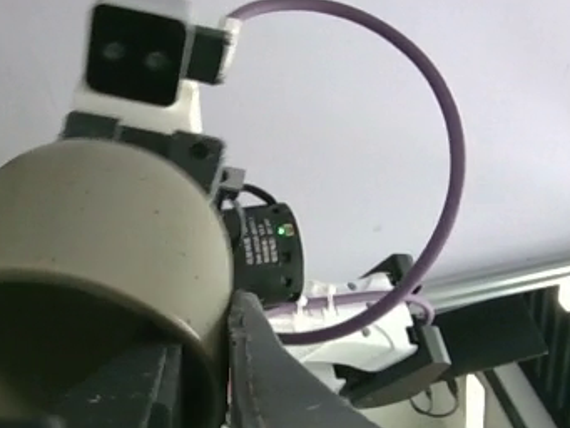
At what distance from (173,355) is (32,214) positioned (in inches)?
1.41

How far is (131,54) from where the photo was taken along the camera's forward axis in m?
0.266

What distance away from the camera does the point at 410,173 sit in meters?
0.860

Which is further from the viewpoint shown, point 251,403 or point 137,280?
point 137,280

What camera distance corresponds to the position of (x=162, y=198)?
12.9 centimetres

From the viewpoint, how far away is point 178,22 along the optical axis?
10.33 inches

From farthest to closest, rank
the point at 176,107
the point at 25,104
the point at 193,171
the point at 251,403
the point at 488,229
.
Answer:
1. the point at 488,229
2. the point at 25,104
3. the point at 176,107
4. the point at 193,171
5. the point at 251,403

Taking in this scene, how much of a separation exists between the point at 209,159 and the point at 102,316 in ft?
0.358

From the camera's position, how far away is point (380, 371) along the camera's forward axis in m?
0.508

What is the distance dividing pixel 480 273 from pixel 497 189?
0.139 m

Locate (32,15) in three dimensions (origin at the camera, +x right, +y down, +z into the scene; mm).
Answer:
(-265, -208, 659)

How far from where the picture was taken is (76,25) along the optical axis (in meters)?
0.674

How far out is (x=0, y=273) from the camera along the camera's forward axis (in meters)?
0.101

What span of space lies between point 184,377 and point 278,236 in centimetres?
22.9

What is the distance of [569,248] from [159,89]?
33.52 inches

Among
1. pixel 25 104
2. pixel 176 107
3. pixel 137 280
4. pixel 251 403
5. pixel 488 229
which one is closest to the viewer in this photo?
pixel 251 403

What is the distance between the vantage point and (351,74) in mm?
768

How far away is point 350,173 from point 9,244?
29.56 inches

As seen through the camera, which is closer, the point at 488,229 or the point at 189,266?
the point at 189,266

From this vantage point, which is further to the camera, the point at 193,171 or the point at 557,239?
the point at 557,239

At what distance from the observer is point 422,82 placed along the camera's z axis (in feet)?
2.597

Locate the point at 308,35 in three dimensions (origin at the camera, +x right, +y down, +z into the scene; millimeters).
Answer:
(24, -196, 732)

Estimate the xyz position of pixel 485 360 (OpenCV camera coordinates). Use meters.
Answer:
(0.304, 0.225, 1.045)
